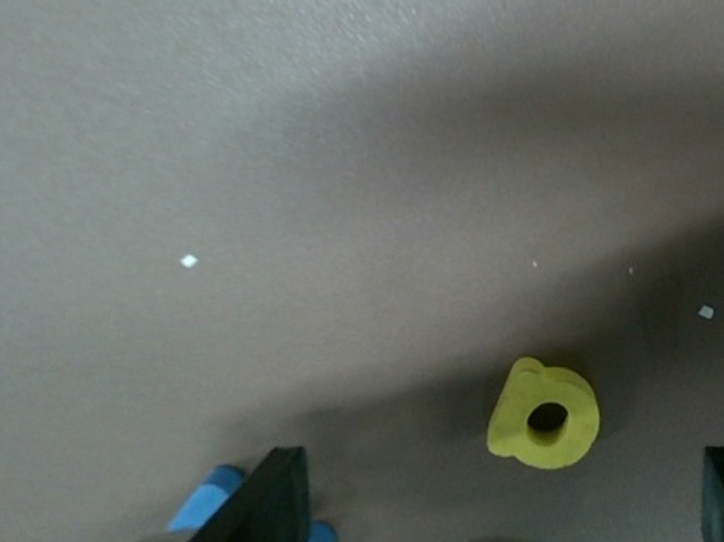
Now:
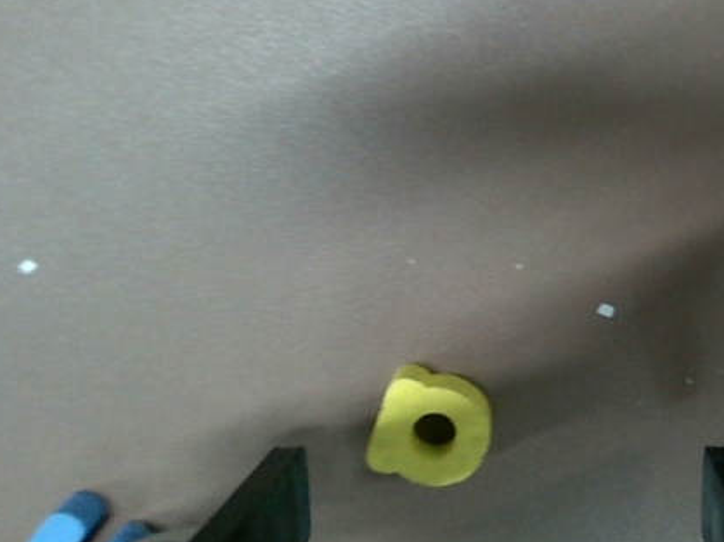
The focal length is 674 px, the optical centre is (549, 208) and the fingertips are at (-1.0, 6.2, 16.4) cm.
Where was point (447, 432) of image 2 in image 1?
[559, 420]
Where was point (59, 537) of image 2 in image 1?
[208, 505]
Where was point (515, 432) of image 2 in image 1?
[618, 420]
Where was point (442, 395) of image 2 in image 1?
[557, 386]
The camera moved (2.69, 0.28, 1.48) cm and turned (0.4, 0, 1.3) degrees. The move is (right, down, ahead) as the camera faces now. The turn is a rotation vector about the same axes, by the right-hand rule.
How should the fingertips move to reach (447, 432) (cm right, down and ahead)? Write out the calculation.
In image 1: (559, 420)
Lens distortion: small
Corrected for the turn = (559, 420) rotated by (-0.4, 0, -1.3) degrees = (564, 425)
Disparity in x = 564 - 447 = 117 px
Pixels from centre = 564 - 549 = 15 px
Depth = (focal length · move right - pixels from centre · move ahead) / disparity = (674 · 2.69 - 15 · 1.48) / 117 = (1813.06 - 22.2) / 117 = 1790.86 / 117 = 15.3 cm
Right of the camera = (x - centre x) · depth / focal length = (447 - 549) · 15.3 / 674 = -2.3 cm
Down from the camera = (y - centre y) · depth / focal length = (432 - 208) · 15.3 / 674 = 5.1 cm
Offset = (right, down, depth) - fingertips = (-2.3, 5.1, 15.3) - (-1.0, 6.2, 16.4) = (-1.3, -1.1, -1.1) cm
Between the fingers? maybe
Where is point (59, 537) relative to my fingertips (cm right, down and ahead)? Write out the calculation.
In image 1: (208, 505)
Lens distortion: small
Corrected for the turn = (208, 505) rotated by (-0.4, 0, -1.3) degrees = (214, 518)
Disparity in x = 214 - 59 = 155 px
Pixels from centre = 214 - 549 = -335 px
Depth = (focal length · move right - pixels from centre · move ahead) / disparity = (674 · 2.69 - (-335) · 1.48) / 155 = (1813.06 - (-495.8)) / 155 = 2308.86 / 155 = 14.9 cm
Right of the camera = (x - centre x) · depth / focal length = (59 - 549) · 14.9 / 674 = -10.8 cm
Down from the camera = (y - centre y) · depth / focal length = (537 - 208) · 14.9 / 674 = 7.3 cm
Offset = (right, down, depth) - fingertips = (-10.8, 7.3, 14.9) - (-1.0, 6.2, 16.4) = (-9.8, 1.1, -1.5) cm
Between the fingers? no
